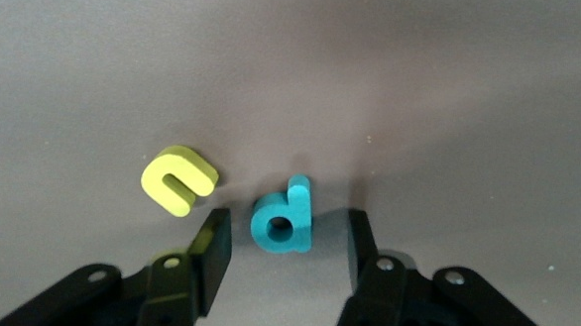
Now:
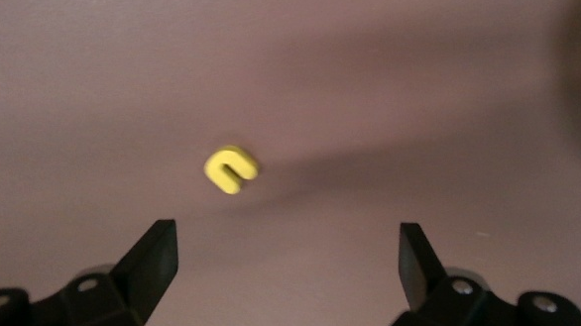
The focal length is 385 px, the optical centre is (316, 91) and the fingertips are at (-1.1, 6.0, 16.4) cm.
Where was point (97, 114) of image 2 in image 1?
out of view
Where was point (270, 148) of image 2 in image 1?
[233, 148]
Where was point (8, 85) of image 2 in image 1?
out of view
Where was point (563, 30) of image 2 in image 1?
out of view
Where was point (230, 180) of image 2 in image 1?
[178, 197]
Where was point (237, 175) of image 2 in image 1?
[188, 188]
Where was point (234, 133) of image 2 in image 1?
[181, 127]
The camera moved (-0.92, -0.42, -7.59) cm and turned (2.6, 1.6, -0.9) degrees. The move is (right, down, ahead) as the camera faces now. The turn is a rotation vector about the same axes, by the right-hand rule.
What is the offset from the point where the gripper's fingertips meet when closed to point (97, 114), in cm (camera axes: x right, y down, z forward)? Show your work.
Match in image 1: out of view, so can't triangulate
Depth by eye ≈ 21.9 cm
Right of the camera = (x - centre x) · depth / focal length = (97 - 316) · 21.9 / 385 = -12.5 cm
Down from the camera = (y - centre y) · depth / focal length = (114 - 91) · 21.9 / 385 = 1.3 cm
From the fingertips = (right, down, depth) - fingertips = (-12.5, 1.3, 21.9) - (-1.1, 6.0, 16.4) = (-11.4, -4.7, 5.5) cm
Between the fingers? no
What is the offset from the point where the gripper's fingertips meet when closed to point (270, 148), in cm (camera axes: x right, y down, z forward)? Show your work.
Match in image 1: (233, 148)
Lens distortion: small
Without the rotation = (233, 148) rotated by (-2.6, -1.6, 0.9) degrees = (220, 165)
Shift in x = 220 - 270 = -50 px
Pixels from centre = 220 - 316 = -96 px
Depth = (focal length · move right - pixels from centre · move ahead) / shift = (385 · (-0.92) - (-96) · (-7.59)) / (-50) = (-354.2 - 728.64) / (-50) = -1082.84 / (-50) = 21.7 cm
Right of the camera = (x - centre x) · depth / focal length = (270 - 316) · 21.7 / 385 = -2.6 cm
Down from the camera = (y - centre y) · depth / focal length = (148 - 91) · 21.7 / 385 = 3.2 cm
From the fingertips = (right, down, depth) - fingertips = (-2.6, 3.2, 21.7) - (-1.1, 6.0, 16.4) = (-1.5, -2.8, 5.3) cm
Between the fingers? no
